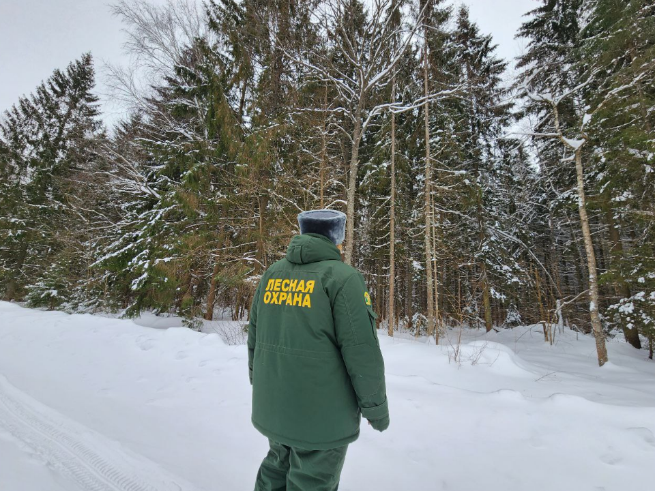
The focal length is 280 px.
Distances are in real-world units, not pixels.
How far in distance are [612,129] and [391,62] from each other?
6981 mm

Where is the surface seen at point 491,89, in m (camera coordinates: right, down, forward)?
(7.15, -6.79, 12.25)

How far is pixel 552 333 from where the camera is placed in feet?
36.2

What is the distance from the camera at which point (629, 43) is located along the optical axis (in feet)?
28.7

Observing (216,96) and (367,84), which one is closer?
(367,84)

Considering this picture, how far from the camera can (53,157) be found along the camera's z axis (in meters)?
17.0

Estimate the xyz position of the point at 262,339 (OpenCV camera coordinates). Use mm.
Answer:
(-371, 539, 1604)

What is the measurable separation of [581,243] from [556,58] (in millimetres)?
10824

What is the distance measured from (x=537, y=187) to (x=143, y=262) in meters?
17.3

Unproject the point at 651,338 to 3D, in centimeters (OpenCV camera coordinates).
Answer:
(914, 263, 794)

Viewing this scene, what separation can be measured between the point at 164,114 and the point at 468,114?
42.5 feet

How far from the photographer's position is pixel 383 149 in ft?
37.6

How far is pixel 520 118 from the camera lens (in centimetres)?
1027

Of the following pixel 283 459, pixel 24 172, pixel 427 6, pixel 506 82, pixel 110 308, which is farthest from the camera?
pixel 24 172

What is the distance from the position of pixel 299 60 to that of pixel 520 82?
643cm

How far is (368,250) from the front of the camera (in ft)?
48.9

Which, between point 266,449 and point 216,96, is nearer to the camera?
point 266,449

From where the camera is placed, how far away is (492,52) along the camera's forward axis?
1361 cm

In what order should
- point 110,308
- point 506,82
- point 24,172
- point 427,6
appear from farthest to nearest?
point 24,172 > point 110,308 > point 506,82 > point 427,6

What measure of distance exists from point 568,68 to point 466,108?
161 inches

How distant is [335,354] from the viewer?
4.70 ft

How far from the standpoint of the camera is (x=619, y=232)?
1159 cm
